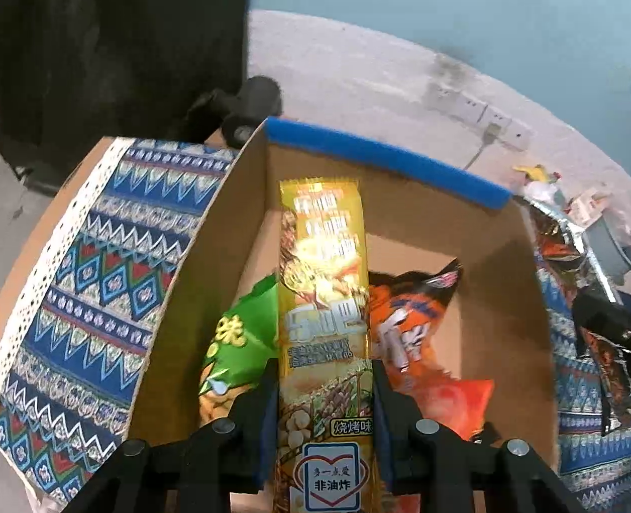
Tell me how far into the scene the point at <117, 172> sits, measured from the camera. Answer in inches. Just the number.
12.4
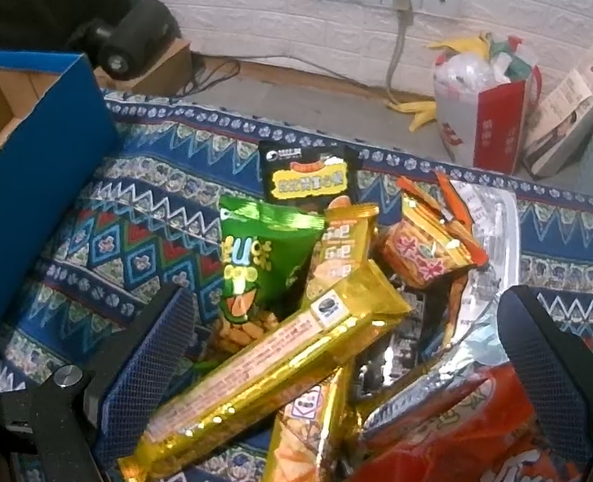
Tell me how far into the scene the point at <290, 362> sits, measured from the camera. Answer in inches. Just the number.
9.2
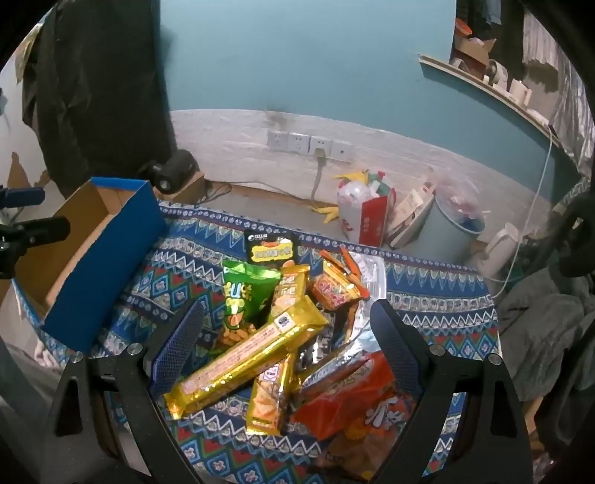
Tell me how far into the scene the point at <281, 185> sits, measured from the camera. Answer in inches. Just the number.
39.9
